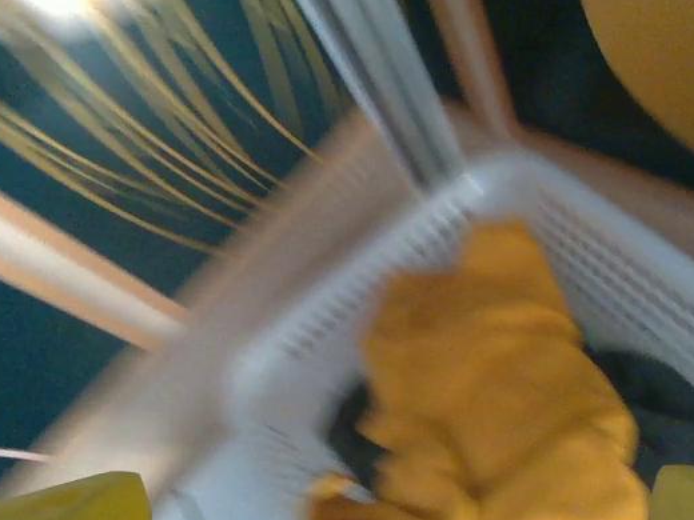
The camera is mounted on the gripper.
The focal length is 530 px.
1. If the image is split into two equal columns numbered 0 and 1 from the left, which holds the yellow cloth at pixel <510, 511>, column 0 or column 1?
column 1
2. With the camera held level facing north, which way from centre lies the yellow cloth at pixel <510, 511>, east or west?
east
